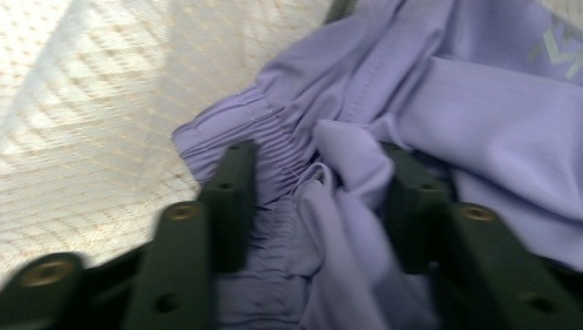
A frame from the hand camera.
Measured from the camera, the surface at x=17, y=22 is 5.3 inches away.
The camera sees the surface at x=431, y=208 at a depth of 2.8 inches.
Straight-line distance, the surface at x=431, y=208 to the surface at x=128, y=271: 2.8 inches.
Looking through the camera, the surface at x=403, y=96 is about 4.1 inches away.
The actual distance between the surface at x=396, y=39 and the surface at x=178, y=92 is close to 3.7 inches.
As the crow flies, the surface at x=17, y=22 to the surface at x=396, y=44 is 6.5 inches.
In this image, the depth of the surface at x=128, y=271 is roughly 2.5 inches.
